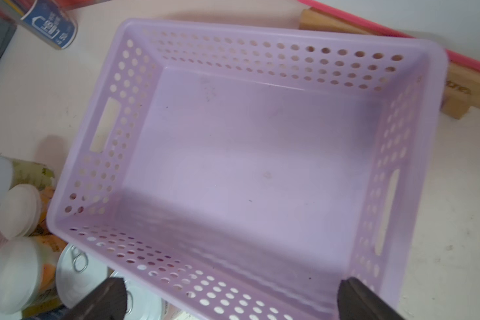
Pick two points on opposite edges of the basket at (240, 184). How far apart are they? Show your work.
Real size ≈ 34.3 cm
Opposite edges: (75, 140), (415, 214)
Size in pixels = sqrt((415 - 75)^2 + (214 - 140)^2) = 348 px
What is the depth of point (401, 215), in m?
0.160
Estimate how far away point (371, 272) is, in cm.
18.1
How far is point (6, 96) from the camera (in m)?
0.462
